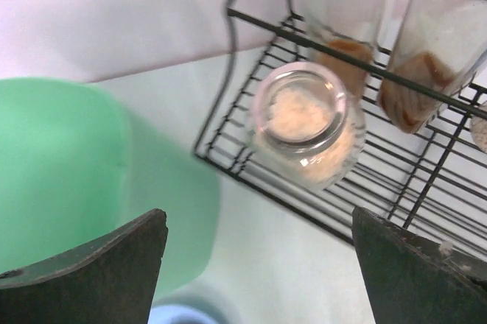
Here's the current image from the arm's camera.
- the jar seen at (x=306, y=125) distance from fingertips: 0.096 metres
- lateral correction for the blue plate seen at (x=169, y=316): left
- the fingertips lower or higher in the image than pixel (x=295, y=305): higher
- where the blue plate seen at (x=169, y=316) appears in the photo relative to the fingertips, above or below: below
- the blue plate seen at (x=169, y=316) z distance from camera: 0.460 metres
